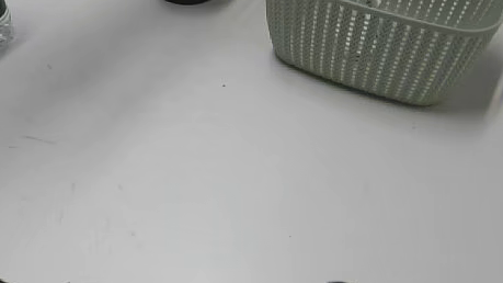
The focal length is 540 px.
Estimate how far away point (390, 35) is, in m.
0.439
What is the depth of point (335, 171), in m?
0.446
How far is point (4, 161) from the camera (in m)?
0.452
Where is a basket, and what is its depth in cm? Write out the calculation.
Pixel: (392, 35)
Endpoints: (272, 38), (490, 38)
Size in the image = 490 − 272 = 218 px
Physical size ≈ 18.5 cm
Depth = focal length × physical size / size in the image = 540 × 18.5 / 218 = 45.8 cm
